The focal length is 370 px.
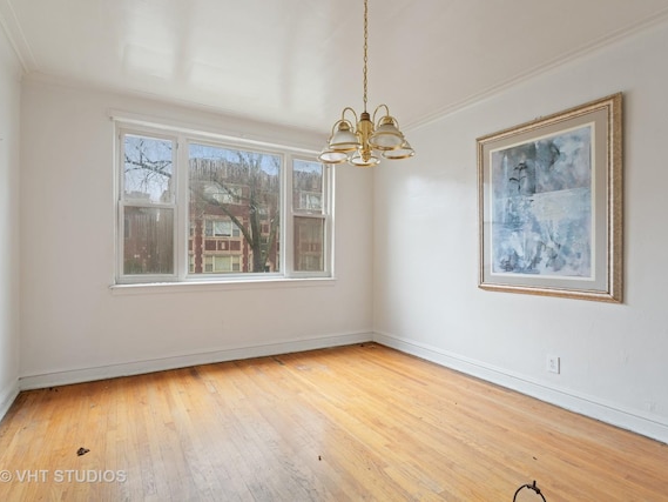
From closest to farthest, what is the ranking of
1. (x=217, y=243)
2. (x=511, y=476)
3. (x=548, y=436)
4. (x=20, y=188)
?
(x=511, y=476)
(x=548, y=436)
(x=20, y=188)
(x=217, y=243)

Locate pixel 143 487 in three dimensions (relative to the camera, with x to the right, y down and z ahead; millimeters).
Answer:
(-921, 1143, 1799)

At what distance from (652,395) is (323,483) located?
6.90 ft

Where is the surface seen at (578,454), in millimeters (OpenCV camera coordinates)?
(1390, 1156, 2109)

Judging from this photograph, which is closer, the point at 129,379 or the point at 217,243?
the point at 129,379

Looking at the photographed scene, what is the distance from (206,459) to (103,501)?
1.61 ft

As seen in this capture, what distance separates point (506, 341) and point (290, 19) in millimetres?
2945

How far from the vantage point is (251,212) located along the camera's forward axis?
417 cm

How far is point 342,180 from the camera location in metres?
4.59

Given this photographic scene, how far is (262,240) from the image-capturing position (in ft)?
13.9

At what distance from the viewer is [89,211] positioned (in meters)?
3.24

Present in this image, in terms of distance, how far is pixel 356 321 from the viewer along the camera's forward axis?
4.68 meters

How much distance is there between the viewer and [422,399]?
290cm

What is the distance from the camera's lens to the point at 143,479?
1864mm

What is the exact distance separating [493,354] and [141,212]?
3.52 meters

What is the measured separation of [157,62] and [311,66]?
117 cm

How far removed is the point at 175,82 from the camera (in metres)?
3.16

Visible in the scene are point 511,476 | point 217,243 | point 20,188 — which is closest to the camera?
point 511,476

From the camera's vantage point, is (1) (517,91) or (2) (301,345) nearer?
(1) (517,91)

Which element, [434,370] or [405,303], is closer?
[434,370]

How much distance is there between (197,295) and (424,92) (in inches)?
114

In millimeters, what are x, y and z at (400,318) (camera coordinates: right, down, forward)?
(781, 781, 4327)

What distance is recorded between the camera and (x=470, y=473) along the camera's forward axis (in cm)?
192
